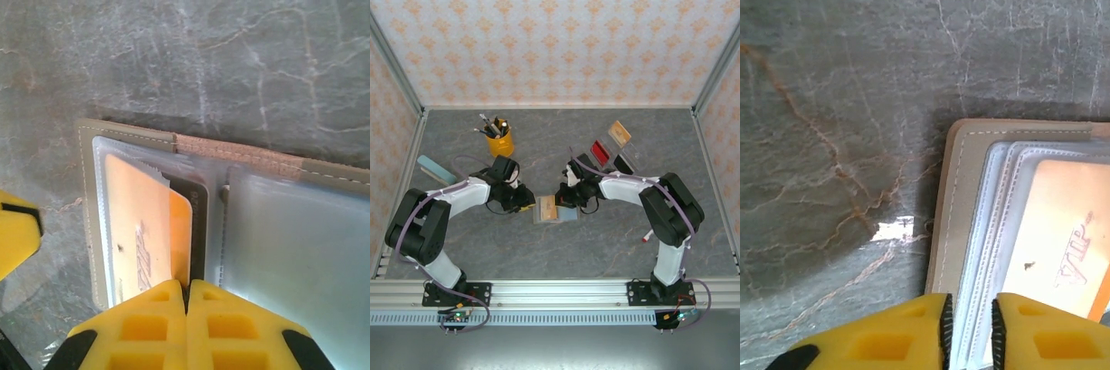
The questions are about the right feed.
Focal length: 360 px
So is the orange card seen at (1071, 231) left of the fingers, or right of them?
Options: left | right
right
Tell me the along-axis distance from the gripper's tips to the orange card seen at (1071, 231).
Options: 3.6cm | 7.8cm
3.6cm
